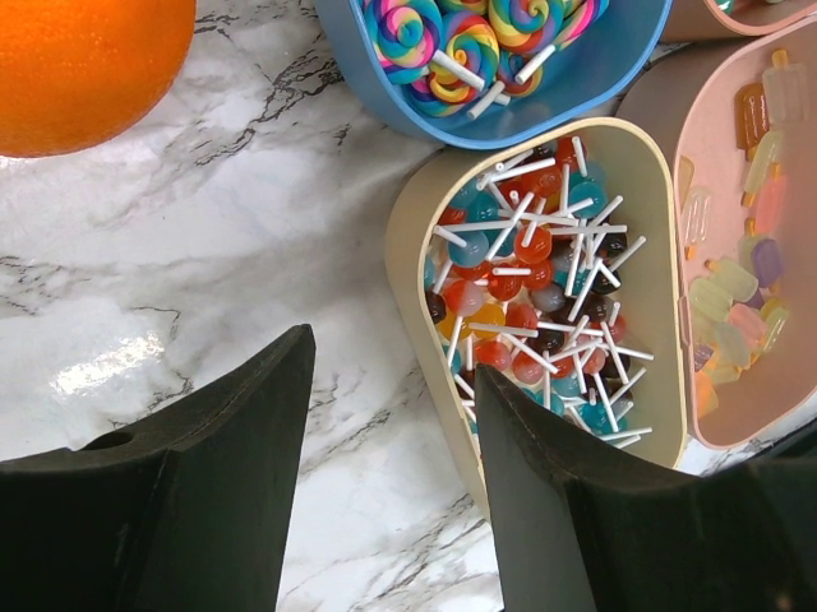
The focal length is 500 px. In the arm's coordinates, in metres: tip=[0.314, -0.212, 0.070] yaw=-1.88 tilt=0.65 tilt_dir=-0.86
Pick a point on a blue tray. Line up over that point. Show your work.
Blue tray: pixel (596, 66)
Spot straight below the gripper: (345, 318)
Offset right in the picture: about 0.082 m
Offset up in the picture: about 0.089 m
Picture right, in the arm's axes = (cos(yaw), sin(yaw)) = (cos(-1.88), sin(-1.88)) = (-0.304, -0.953)
Picture up, in the arm's axes = (-sin(yaw), cos(yaw)) = (0.953, -0.304)
Move = offset right * picture right + offset up * picture up = 0.082 * (-0.304, -0.953) + 0.089 * (0.953, -0.304) = (0.060, -0.105) m
Goal = tip + move = (0.314, -0.212) + (0.060, -0.105) = (0.374, -0.317) m
Distance to move = sqrt(0.060^2 + (-0.105)^2) = 0.121 m
Lined up before moving (within 0.02 m)? 0.121 >= 0.02, so no
